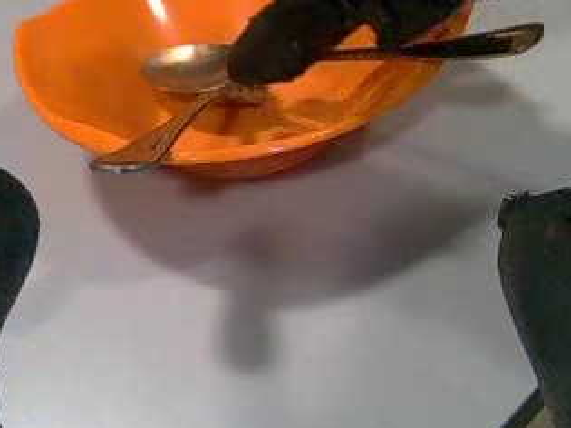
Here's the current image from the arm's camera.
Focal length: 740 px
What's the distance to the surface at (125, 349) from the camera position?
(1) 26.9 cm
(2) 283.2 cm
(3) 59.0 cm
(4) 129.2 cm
(1) 26.9 cm
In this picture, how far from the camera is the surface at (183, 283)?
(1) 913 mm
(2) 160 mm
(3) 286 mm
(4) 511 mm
(3) 286 mm
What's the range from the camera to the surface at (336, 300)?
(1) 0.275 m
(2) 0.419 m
(1) 0.275 m
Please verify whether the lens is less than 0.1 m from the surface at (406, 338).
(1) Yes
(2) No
(2) No
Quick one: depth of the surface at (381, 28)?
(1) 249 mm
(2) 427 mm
(1) 249 mm
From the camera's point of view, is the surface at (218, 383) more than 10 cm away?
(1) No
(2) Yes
(2) Yes
